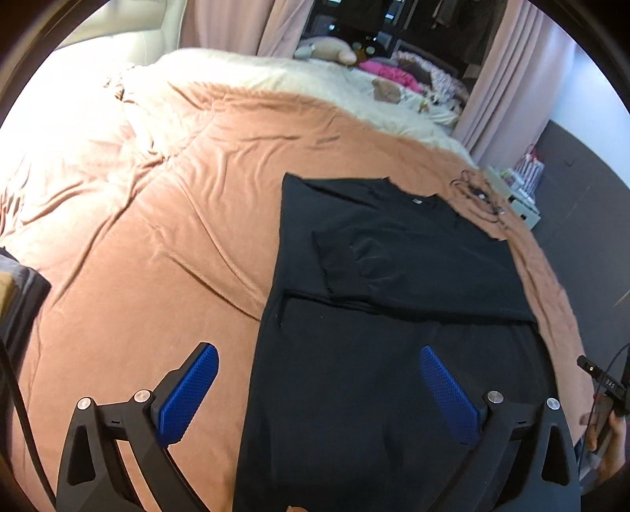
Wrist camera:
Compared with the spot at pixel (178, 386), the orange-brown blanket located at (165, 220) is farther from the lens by 23 centimeters.
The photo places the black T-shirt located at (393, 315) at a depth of 29 centimeters.
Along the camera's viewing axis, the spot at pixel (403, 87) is 112 centimeters out.
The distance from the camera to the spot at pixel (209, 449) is 15 centimeters.
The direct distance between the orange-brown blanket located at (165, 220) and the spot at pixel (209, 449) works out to 31 centimeters.
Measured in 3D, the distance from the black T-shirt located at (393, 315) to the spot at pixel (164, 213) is 36 centimeters.
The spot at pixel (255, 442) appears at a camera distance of 17 centimeters.
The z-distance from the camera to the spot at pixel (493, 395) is 6 centimeters.
